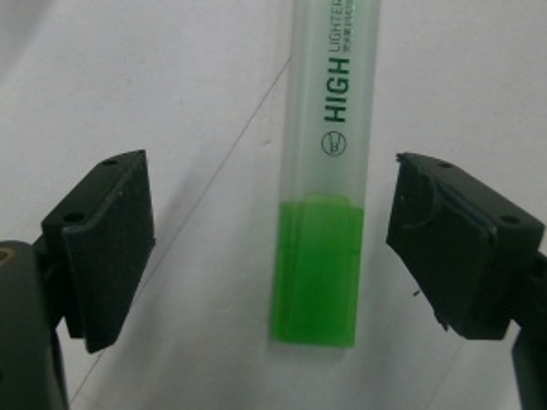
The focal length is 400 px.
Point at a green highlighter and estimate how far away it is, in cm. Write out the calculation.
Position in the image: (322, 181)
Endpoints: (282, 166), (365, 172)
Span in pixels = sqrt((365 - 282)**2 + (172 - 166)**2) = 83 px
Actual span ~ 2.5 cm
Depth = focal length * actual span / span in pixels = 400 * 2.5 / 83 = 12.0 cm
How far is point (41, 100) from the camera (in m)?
0.127
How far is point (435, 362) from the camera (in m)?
0.122
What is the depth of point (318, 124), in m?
0.114
